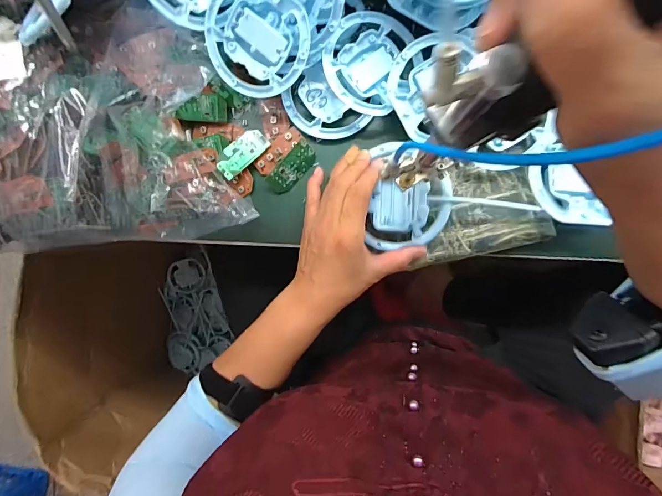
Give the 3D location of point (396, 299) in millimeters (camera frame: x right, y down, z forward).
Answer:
(148, 116, 861)

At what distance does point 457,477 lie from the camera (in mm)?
214

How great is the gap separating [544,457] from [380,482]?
0.298 feet

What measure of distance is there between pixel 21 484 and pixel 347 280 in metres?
1.461

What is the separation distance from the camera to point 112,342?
34.68 inches

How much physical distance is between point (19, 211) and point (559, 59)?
0.437 m

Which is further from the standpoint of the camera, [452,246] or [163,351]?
[163,351]

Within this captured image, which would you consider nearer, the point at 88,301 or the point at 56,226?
the point at 56,226

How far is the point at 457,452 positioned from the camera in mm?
222

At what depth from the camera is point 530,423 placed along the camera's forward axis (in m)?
0.226

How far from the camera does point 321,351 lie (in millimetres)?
500

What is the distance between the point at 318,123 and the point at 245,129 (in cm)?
8.4

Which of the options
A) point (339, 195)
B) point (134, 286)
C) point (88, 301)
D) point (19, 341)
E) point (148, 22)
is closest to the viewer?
point (339, 195)

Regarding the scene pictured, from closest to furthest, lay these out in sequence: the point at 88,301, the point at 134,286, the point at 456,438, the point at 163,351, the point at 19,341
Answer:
the point at 456,438 → the point at 19,341 → the point at 88,301 → the point at 134,286 → the point at 163,351

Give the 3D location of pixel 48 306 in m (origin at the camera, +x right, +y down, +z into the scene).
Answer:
(-0.502, 0.105, 0.678)

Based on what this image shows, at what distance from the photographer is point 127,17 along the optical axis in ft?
1.226

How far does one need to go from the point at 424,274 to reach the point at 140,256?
26.59 inches

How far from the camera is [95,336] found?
822 mm

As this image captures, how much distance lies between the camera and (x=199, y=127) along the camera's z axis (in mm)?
430

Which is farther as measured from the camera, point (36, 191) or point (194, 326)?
point (194, 326)

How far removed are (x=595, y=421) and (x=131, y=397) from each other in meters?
0.973

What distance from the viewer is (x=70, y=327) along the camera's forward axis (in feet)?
2.444

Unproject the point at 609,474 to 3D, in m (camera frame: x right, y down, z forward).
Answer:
(0.141, 0.115, 0.194)
